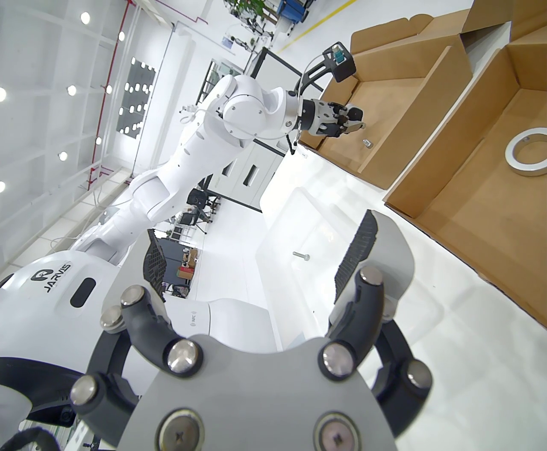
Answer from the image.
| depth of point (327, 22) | 8.8 feet |
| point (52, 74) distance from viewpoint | 11.1 feet |
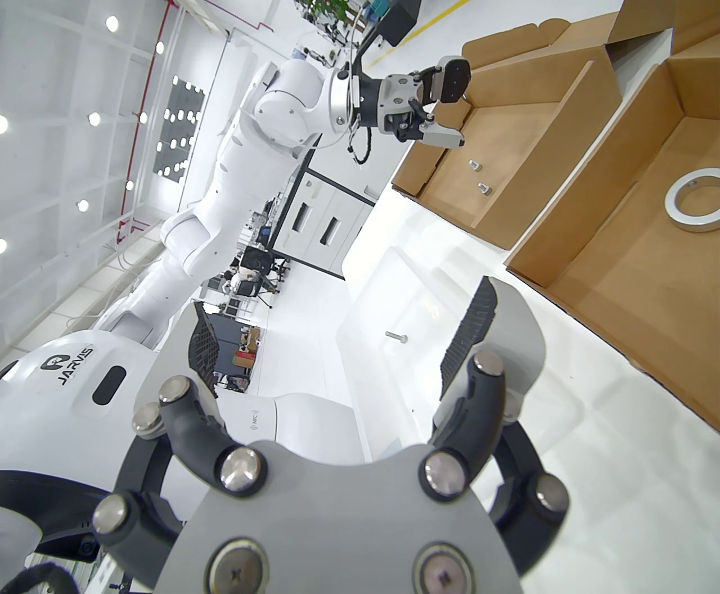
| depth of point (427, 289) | 1.5 feet |
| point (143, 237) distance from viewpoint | 18.6 feet |
